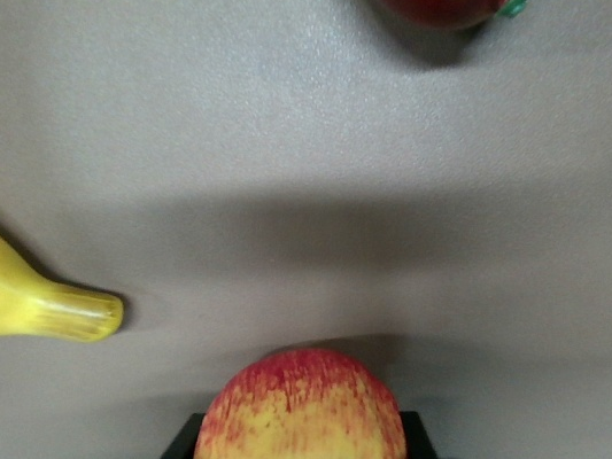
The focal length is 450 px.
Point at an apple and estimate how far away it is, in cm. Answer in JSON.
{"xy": [301, 453], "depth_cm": 11.2}
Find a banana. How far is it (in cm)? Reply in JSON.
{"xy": [10, 300], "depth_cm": 13.6}
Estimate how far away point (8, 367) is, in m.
0.162
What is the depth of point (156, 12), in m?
0.130
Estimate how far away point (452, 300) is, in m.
0.154
